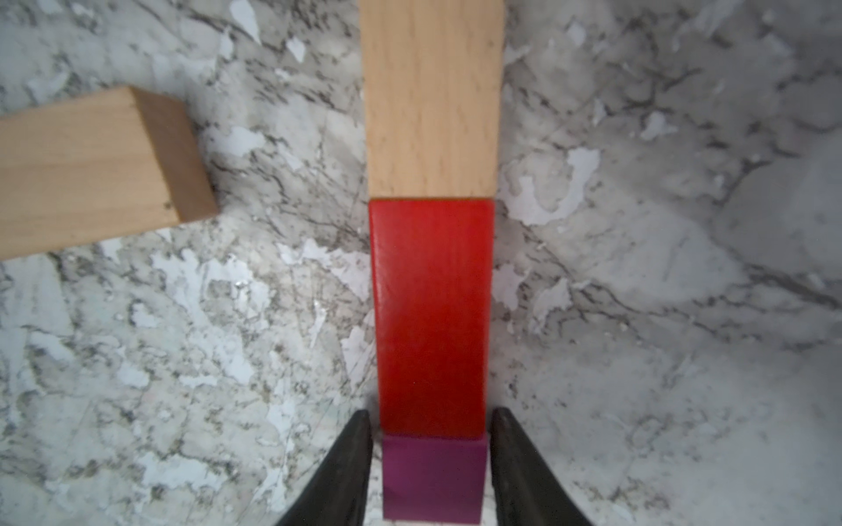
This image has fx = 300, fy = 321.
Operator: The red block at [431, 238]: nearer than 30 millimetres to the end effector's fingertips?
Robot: no
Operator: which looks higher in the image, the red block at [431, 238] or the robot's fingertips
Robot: the red block at [431, 238]
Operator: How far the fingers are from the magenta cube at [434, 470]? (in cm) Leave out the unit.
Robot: 1.2
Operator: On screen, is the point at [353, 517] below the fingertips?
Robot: yes
